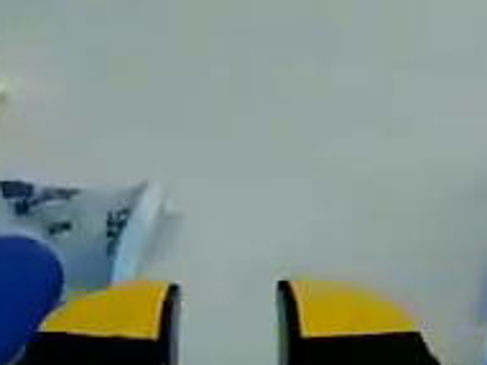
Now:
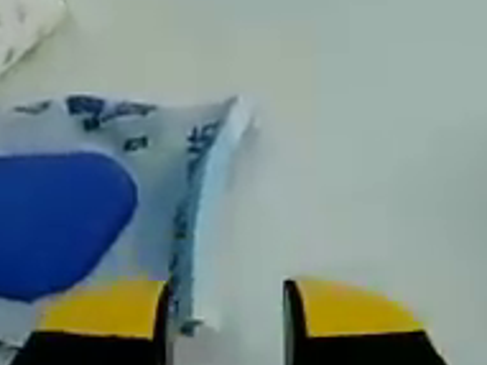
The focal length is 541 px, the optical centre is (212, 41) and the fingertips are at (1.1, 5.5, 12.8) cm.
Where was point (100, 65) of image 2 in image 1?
[27, 150]
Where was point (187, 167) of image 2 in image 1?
[106, 250]
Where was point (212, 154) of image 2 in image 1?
[124, 239]
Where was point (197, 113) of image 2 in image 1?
[113, 198]
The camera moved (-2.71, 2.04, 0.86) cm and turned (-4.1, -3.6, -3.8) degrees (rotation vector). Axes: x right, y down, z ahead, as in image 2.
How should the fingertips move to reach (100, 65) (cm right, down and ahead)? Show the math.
Match in image 1: (27, 150)
Lens distortion: too large to triangulate
Estimated depth ≈ 29.4 cm
Right of the camera = (x - centre x) · depth / focal length = (100 - 212) · 29.4 / 541 = -6.1 cm
Down from the camera = (y - centre y) · depth / focal length = (65 - 41) · 29.4 / 541 = 1.3 cm
From the fingertips = (right, down, depth) - fingertips = (-6.1, 1.3, 29.4) - (1.1, 5.5, 12.8) = (-7.2, -4.2, 16.6) cm
Between the fingers? no
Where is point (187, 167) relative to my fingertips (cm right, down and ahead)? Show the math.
Match in image 1: (106, 250)
Lens distortion: too large to triangulate
Estimated depth ≈ 21.8 cm
Right of the camera = (x - centre x) · depth / focal length = (187 - 212) · 21.8 / 541 = -1.0 cm
Down from the camera = (y - centre y) · depth / focal length = (167 - 41) · 21.8 / 541 = 5.1 cm
From the fingertips = (right, down, depth) - fingertips = (-1.0, 5.1, 21.8) - (1.1, 5.5, 12.8) = (-2.1, -0.4, 9.0) cm
Between the fingers? no
